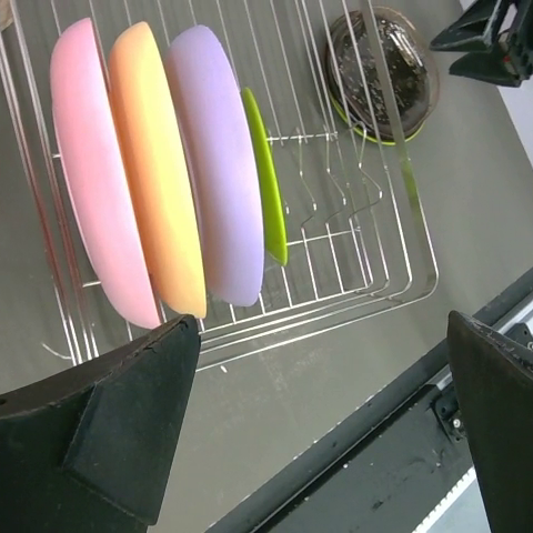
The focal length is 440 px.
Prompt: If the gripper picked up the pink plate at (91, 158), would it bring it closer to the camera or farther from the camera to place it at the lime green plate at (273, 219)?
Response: Farther

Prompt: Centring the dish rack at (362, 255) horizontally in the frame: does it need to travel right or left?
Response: Left

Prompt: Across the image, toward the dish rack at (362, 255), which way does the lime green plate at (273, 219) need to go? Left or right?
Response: Right

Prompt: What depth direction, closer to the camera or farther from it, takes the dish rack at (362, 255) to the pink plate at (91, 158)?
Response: Closer

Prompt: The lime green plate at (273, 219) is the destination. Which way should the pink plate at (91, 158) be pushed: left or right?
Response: Right

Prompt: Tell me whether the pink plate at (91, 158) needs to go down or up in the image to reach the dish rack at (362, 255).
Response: Down

